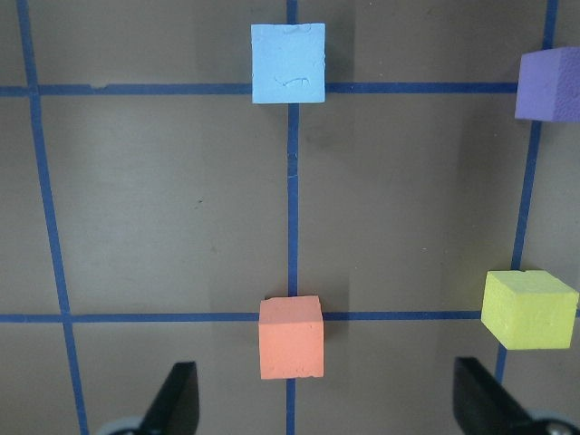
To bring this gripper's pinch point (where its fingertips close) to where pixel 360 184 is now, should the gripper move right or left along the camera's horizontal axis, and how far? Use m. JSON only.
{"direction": "right", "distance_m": 0.057}

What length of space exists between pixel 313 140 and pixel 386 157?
75mm

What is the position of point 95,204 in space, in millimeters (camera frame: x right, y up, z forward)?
(-198, 13, 426)

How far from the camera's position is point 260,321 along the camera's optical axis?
0.403 meters

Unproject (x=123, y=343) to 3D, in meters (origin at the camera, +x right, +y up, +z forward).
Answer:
(-0.187, -0.140, 0.467)

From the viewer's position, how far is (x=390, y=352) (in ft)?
1.555

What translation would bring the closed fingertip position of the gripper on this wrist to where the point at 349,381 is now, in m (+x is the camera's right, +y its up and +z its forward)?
(0.054, -0.130, 0.323)

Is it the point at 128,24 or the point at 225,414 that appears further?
the point at 225,414

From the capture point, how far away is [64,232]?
433 millimetres

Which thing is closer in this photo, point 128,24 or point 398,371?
point 128,24

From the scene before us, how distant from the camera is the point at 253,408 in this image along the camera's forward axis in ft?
1.612

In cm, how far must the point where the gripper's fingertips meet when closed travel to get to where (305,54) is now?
25.8

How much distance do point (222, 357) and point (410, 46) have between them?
1.234ft

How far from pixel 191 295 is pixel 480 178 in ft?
1.061

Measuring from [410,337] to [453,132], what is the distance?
225 millimetres

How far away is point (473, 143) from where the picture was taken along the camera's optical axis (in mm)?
414

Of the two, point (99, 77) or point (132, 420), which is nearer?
point (99, 77)

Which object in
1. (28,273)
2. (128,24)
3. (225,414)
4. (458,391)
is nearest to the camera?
(458,391)

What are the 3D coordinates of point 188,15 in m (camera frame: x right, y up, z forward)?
(-0.093, 0.183, 0.382)

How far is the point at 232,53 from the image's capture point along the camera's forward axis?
0.391 meters

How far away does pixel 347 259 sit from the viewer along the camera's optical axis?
44.5 cm

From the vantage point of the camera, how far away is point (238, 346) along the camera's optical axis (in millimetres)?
470

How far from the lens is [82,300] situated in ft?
1.487

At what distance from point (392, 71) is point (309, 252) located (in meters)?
0.196

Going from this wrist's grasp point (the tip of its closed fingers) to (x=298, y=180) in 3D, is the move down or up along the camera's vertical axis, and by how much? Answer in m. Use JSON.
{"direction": "up", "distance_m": 0.094}

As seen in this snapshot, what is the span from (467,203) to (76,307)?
427 millimetres

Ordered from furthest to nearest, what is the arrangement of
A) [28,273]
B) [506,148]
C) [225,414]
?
[225,414] → [28,273] → [506,148]
